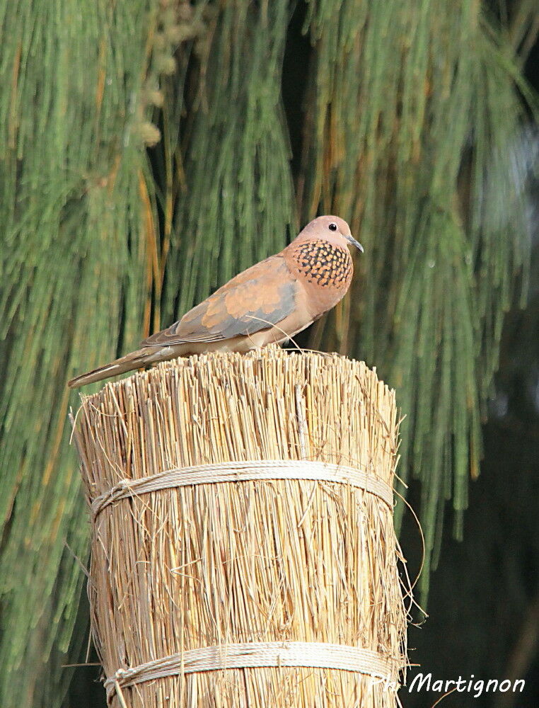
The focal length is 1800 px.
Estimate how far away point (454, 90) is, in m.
1.465
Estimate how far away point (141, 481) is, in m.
1.181
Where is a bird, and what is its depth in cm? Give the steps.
Pixel: (254, 302)
Endpoints: (70, 387), (361, 245)
Size in the image = sqrt((361 - 70)**2 + (387 - 245)**2) = 324 px
True size ~ 26.0 cm
Distance = focal length * true size / size in the image = 1800 * 26.0 / 324 = 144.4 cm
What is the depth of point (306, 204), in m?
1.531
